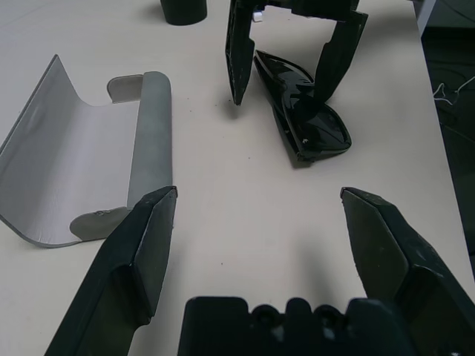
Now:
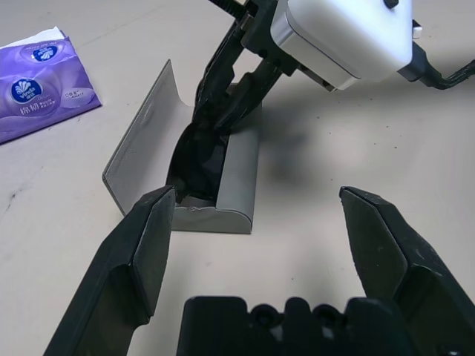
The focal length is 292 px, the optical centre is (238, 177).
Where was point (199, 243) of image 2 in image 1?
hidden
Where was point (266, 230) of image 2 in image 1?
[188, 219]
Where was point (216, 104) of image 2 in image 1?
moved
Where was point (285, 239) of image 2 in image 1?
[209, 224]
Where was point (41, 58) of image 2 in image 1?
out of view
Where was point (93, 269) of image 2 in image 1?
on the gripper
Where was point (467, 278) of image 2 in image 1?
hidden
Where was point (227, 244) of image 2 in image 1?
hidden
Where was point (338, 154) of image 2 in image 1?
[253, 131]
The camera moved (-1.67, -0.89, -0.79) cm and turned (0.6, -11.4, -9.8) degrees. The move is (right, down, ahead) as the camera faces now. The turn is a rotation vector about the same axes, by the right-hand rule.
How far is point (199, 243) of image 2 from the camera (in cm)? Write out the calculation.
In image 1: hidden, so can't triangulate
Depth by eye ~ 18.9 cm
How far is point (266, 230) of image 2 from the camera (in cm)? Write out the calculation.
In image 1: (188, 219)
Lens distortion: small
Corrected for the turn = (188, 219) rotated by (-0.6, 11.4, 9.8) degrees = (240, 217)
Parallax in x = 240 - 266 = -26 px
Pixels from centre = 240 - 238 = 2 px
Depth = (focal length * move right - pixels from centre * move ahead) / parallax = (292 * (-1.67) - 2 * (-0.79)) / (-26) = (-487.64 - (-1.58)) / (-26) = -486.06 / (-26) = 18.7 cm
